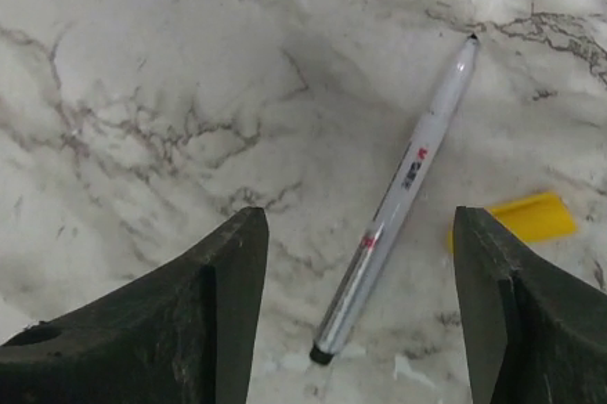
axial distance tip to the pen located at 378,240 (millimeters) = 31
